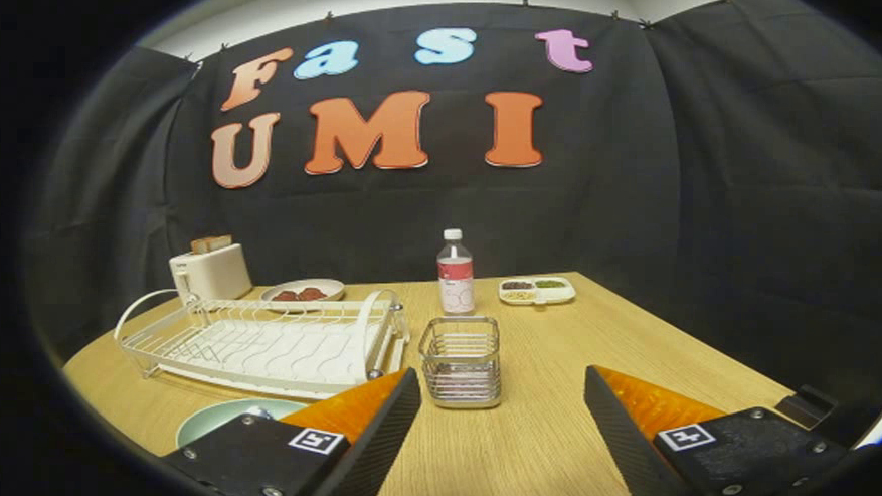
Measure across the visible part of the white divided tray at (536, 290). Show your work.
Real span ≈ 15.9 cm
Opposite edges: (498, 291), (575, 291)
Apparent span = 575 − 498 = 77 px
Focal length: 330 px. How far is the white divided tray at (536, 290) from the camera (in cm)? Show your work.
Depth = focal length × real span / apparent span = 330 × 15.9 / 77 = 68.1 cm
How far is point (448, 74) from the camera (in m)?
0.752
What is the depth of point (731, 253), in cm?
69.6
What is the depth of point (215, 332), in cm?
41.6
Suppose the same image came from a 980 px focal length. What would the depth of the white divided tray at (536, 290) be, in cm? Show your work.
Depth = focal length × real span / apparent span = 980 × 15.9 / 77 = 202.4 cm
